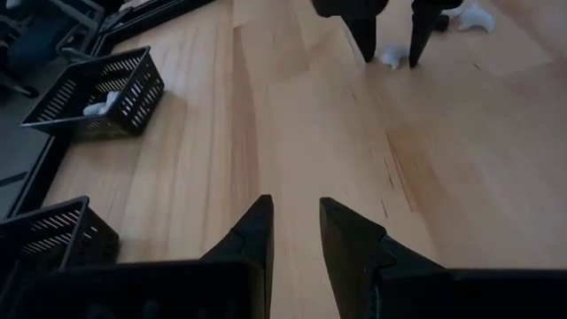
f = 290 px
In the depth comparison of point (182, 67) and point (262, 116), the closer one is point (262, 116).
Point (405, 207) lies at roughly 194mm from the camera.
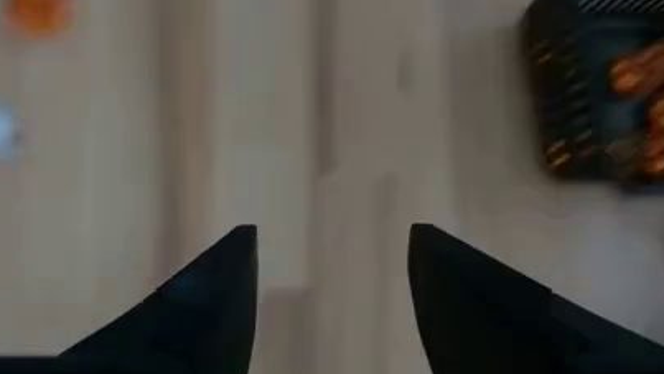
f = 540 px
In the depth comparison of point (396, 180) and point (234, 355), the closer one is point (234, 355).
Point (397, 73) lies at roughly 260mm from the camera.
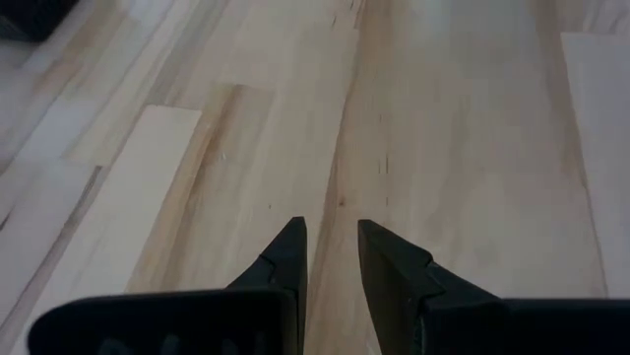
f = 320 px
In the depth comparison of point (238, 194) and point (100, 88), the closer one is point (238, 194).
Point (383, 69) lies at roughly 219mm from the camera.
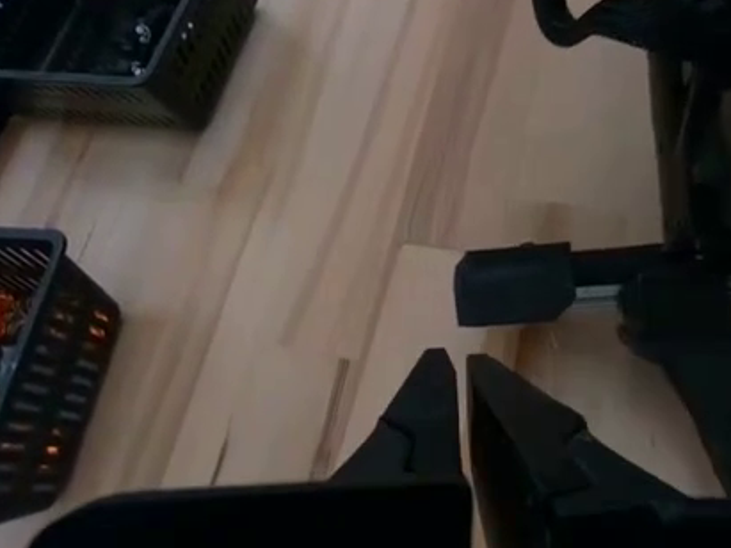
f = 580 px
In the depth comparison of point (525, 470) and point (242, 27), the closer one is point (525, 470).
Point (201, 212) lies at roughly 281mm from the camera.
